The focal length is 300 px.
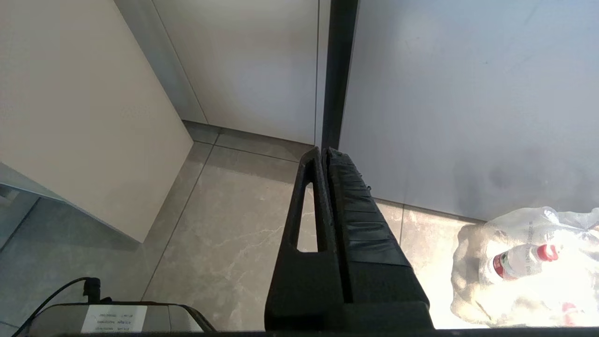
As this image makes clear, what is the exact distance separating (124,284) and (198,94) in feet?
1.69

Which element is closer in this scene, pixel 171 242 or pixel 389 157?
pixel 389 157

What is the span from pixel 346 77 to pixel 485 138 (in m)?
0.27

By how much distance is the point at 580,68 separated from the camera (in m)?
0.37

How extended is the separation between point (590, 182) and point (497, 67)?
13.23 inches

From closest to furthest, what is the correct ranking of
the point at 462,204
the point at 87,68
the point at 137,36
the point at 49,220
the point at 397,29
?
the point at 397,29, the point at 87,68, the point at 137,36, the point at 462,204, the point at 49,220

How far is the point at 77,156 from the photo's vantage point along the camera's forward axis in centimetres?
48.5

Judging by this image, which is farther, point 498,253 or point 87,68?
point 498,253

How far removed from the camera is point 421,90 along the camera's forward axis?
18.41 inches

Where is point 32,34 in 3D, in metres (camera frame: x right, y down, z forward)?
(-0.339, -0.175, 0.384)

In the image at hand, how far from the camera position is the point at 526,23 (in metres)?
0.34

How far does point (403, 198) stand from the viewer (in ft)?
2.53

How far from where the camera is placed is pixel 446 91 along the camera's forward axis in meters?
0.46

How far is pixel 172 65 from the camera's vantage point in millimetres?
681

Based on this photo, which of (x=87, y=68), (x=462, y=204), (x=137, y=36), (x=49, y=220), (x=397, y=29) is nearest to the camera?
(x=397, y=29)

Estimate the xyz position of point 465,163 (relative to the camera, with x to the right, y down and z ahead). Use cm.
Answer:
(33.1, -1.3, 58.8)

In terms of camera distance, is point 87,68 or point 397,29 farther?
point 87,68

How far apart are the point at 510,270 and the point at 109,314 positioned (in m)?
0.78

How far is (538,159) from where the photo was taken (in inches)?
20.57

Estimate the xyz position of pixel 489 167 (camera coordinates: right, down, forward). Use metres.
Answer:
(0.372, -0.005, 0.579)

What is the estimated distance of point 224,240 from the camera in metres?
0.81

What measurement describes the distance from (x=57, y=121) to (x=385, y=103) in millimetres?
509

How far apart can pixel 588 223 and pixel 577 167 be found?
146 millimetres
